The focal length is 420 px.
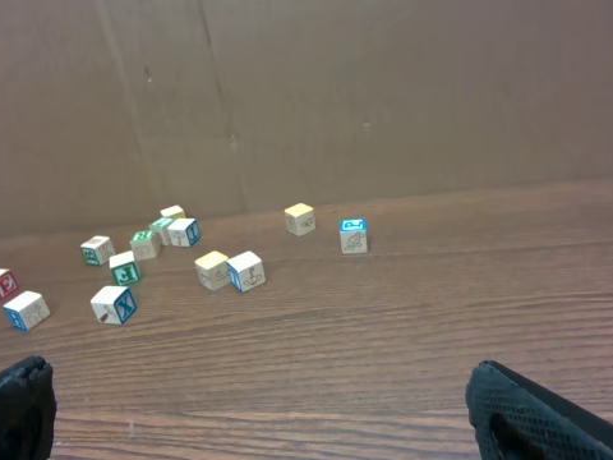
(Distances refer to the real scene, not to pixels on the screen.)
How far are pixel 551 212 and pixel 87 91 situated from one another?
0.65 m

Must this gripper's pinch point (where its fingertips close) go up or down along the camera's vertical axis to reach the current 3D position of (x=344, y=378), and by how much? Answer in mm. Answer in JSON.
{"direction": "down", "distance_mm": 82}

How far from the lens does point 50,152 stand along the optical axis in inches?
25.29

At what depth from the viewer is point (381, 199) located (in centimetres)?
62.0

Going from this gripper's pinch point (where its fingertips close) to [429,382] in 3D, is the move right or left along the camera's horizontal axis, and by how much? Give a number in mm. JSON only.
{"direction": "right", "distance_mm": 99}

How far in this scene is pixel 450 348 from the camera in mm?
344

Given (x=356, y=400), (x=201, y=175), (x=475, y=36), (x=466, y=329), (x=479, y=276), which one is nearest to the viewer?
(x=356, y=400)

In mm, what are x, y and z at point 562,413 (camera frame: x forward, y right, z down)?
(72, 42, 30)

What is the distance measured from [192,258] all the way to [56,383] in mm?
221

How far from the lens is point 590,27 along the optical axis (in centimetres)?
51.0

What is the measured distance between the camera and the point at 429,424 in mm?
284

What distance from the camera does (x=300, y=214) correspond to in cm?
54.5

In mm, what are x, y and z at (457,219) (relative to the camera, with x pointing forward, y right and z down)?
(538, 189, -14)

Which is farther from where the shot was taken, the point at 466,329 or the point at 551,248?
the point at 551,248

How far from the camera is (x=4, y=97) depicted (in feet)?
1.99

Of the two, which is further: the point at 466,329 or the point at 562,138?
the point at 562,138

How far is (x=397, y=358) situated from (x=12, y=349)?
1.292 feet

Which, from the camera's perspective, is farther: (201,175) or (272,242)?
(201,175)

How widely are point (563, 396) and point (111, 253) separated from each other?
527 mm

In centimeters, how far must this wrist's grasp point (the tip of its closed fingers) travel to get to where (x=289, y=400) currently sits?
24.1

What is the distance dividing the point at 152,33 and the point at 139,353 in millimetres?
419

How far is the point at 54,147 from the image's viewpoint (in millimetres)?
637

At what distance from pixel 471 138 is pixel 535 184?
11.0 cm

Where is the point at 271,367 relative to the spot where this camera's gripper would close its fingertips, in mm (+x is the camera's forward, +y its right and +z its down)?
(254, -22, 82)

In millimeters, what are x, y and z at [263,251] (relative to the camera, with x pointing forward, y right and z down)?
(531, -56, 27)

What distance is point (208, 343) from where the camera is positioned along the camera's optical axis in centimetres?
38.5

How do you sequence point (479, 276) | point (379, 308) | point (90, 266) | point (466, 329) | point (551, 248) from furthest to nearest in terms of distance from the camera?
point (90, 266)
point (551, 248)
point (479, 276)
point (379, 308)
point (466, 329)
